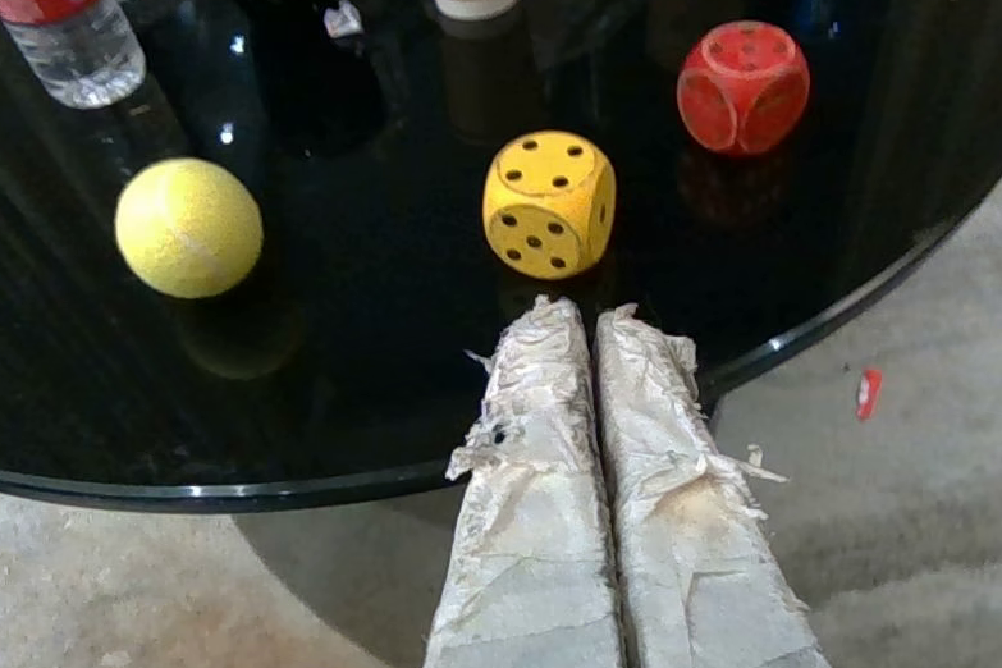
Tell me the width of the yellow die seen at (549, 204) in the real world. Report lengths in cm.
6.0
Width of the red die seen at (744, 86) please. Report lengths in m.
0.065
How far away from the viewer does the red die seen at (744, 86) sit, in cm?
38.8
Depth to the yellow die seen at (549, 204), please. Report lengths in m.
0.348
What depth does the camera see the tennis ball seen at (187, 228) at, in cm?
35.9
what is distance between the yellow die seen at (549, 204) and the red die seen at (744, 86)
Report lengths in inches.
4.8
